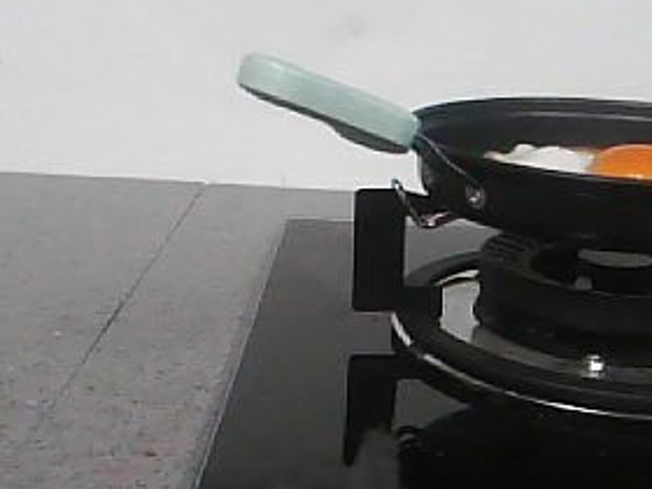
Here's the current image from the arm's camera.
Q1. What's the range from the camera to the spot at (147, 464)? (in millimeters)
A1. roughly 360 mm

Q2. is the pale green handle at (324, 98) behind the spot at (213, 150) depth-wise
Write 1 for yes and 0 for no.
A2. 0

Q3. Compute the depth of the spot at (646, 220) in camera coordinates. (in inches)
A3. roughly 14.4 in

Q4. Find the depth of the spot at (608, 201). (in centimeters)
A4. roughly 36.4 cm

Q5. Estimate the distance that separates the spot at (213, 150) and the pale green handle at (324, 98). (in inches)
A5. roughly 15.1 in

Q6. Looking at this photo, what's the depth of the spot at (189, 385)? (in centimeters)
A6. roughly 42.3 cm

